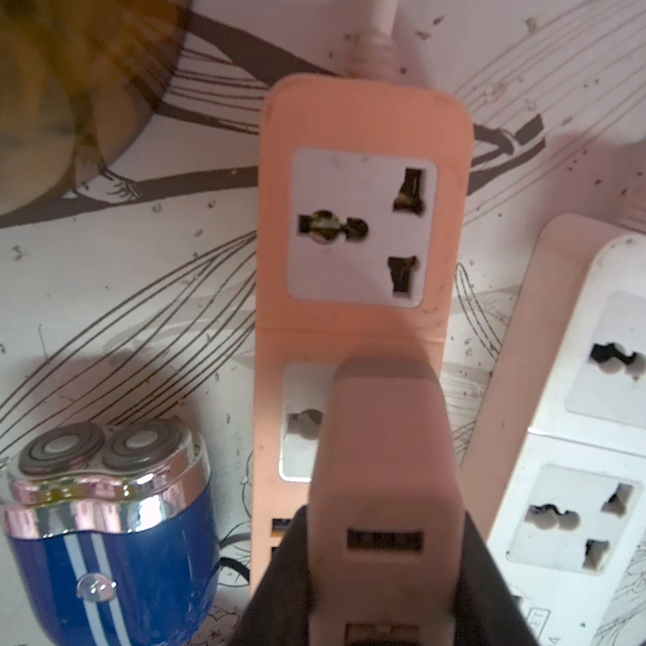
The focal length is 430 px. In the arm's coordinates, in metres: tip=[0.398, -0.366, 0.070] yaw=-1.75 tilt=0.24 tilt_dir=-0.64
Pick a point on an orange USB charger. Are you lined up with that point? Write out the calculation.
Orange USB charger: at (381, 444)
Where the gripper would land: (384, 532)
Error right in the image ≈ -0.001 m
Error up in the image ≈ 0.028 m
Image right, in the arm's axes = (cos(yaw), sin(yaw)) = (cos(-1.75), sin(-1.75)) = (-0.178, -0.984)
Image up, in the arm's axes = (-sin(yaw), cos(yaw)) = (0.984, -0.178)
Move = error right · image right + error up · image up = -0.001 · (-0.178, -0.984) + 0.028 · (0.984, -0.178) = (0.028, -0.004) m
Goal = tip + move = (0.398, -0.366) + (0.028, -0.004) = (0.426, -0.370) m
Length of the move = √(0.028² + (-0.004)²) = 0.028 m
Lined up (within 0.02 m)? 0.028 ≥ 0.02, so no
